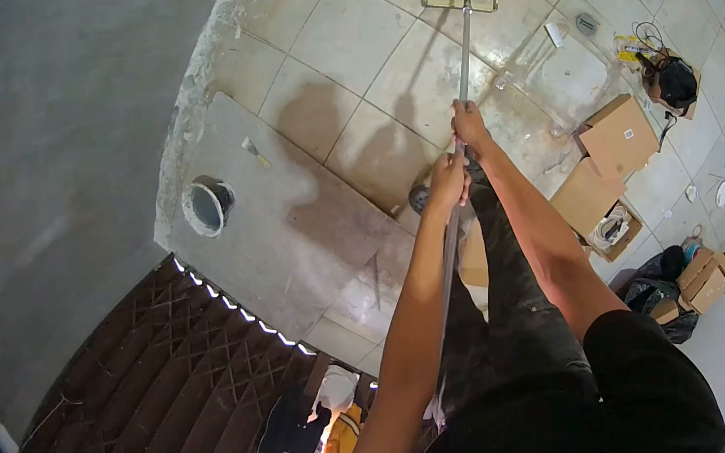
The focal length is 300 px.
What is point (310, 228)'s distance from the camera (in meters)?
1.491

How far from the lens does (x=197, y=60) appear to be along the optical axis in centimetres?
119.2

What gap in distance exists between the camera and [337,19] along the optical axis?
3.240ft

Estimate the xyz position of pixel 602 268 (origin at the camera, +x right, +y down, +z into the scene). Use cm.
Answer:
(118.7, 22.5, 115.8)

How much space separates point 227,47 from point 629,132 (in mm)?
1758

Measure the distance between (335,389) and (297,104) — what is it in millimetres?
1569

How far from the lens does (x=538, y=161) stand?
1075 millimetres

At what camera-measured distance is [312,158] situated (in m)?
1.299

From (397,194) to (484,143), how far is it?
2.717ft

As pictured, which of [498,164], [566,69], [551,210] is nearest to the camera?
[551,210]

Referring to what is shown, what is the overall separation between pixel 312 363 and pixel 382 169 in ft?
4.324

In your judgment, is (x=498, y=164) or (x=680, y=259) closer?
(x=498, y=164)

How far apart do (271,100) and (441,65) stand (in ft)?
2.420

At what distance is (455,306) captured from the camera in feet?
2.472

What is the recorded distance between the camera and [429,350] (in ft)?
1.135

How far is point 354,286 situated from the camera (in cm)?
159.4

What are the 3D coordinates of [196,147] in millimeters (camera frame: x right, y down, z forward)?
(-923, -415, 1441)

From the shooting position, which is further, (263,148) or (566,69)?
(263,148)

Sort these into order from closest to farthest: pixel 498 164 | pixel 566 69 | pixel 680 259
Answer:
pixel 498 164, pixel 566 69, pixel 680 259

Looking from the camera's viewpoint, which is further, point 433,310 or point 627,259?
point 627,259

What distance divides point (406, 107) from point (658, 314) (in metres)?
1.586

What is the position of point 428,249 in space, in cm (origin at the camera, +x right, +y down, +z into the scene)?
(9.2, 3.3, 41.6)

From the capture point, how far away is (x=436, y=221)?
431mm
